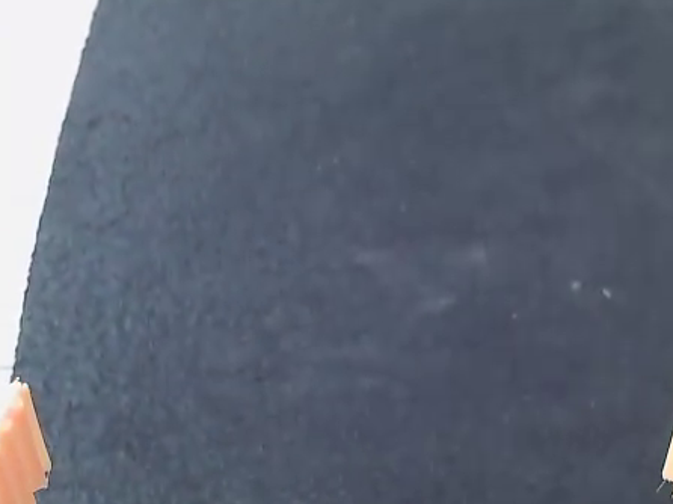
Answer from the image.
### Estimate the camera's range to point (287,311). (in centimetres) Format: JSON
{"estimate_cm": 40.8}

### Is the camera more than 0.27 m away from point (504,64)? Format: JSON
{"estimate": true}

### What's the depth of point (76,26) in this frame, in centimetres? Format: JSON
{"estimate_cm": 54.5}

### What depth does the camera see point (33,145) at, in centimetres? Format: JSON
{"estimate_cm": 49.1}

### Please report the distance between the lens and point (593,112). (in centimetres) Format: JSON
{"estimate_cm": 45.8}

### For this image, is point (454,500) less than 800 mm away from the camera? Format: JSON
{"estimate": true}

